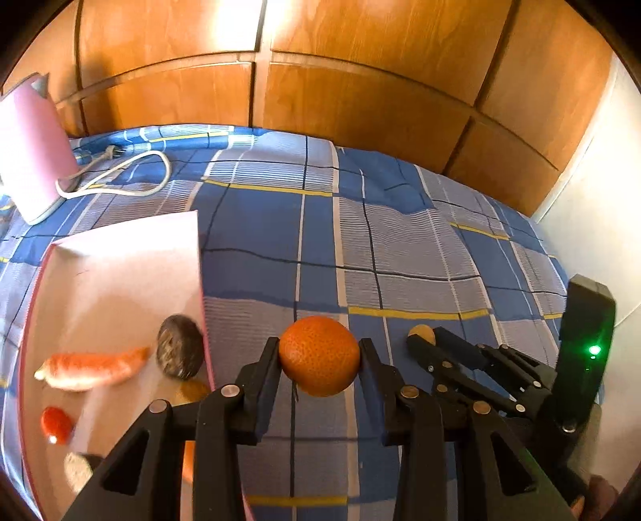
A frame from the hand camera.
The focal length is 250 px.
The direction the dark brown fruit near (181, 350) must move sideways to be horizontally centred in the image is right.
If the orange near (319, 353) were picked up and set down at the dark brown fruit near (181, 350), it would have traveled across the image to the left.
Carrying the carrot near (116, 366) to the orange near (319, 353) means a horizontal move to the right in the frame.
